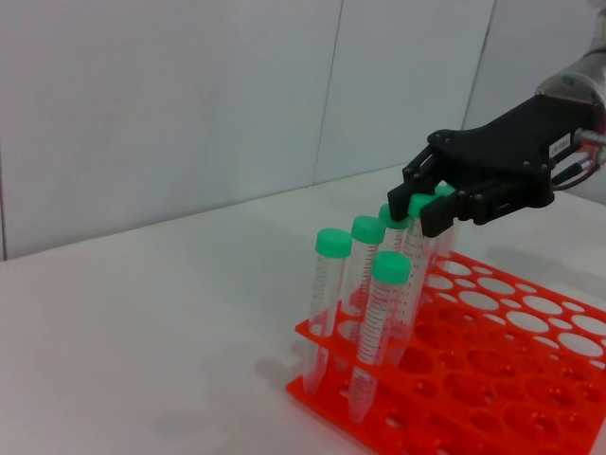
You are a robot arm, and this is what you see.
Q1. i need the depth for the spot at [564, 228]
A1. The camera is 29.6 inches from the spot at [564, 228].

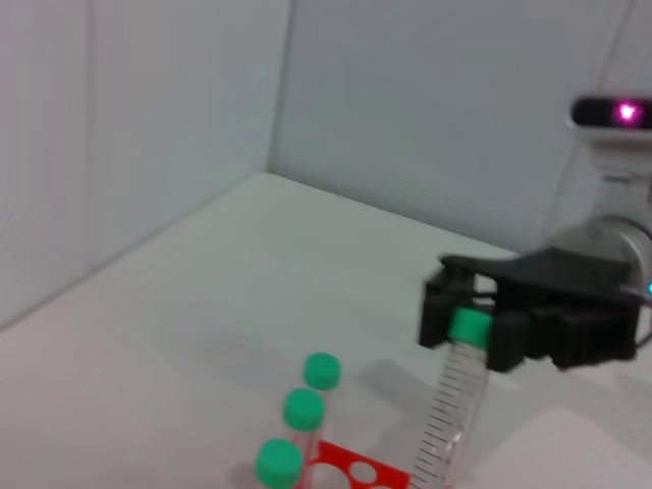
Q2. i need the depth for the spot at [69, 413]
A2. The camera is 16.7 inches from the spot at [69, 413].

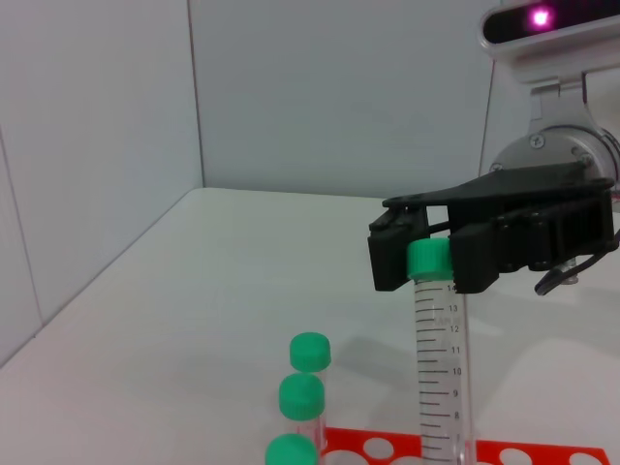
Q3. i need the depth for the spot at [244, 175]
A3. The camera is 32.5 inches from the spot at [244, 175].

